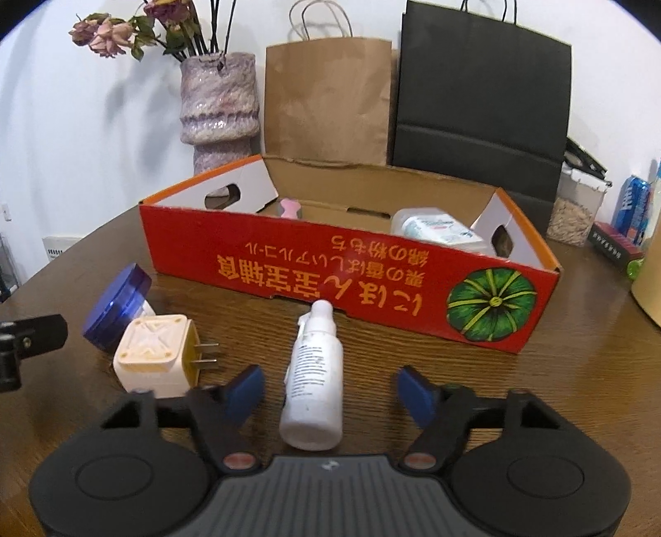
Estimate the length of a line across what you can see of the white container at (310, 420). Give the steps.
True size ≈ 2.8 cm
Edges: (285, 374), (342, 376)
Size in the image = √((342 − 285)² + (376 − 374)²) = 57 px
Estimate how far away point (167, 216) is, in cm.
21.0
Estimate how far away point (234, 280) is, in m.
0.23
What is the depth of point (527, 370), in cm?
17.6
